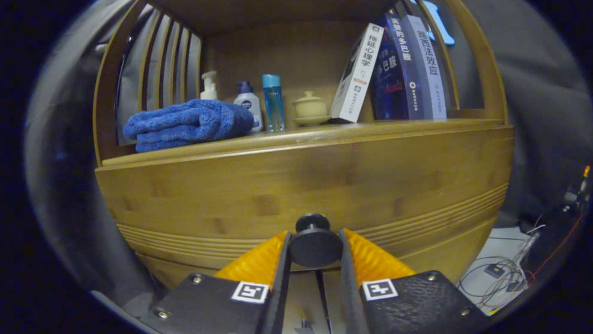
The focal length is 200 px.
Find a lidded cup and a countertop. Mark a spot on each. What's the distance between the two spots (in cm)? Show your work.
Lidded cup: pixel (309, 109), depth ~ 38.0 cm
Countertop: pixel (407, 127), depth ~ 15.2 cm
Offset across the image ~ 12.2 cm
Depth offset = 38.0 - 15.2 = 22.8 cm
Distance = sqrt(offset across the image**2 + depth offset**2) = sqrt(12.2**2 + 22.8**2) = 25.9 cm
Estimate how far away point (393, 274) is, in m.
0.08
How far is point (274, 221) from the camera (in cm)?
15.4
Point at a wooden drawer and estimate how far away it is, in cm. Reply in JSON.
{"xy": [312, 186], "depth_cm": 15.0}
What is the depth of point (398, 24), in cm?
27.7
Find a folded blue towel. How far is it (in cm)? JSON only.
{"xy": [186, 124], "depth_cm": 19.6}
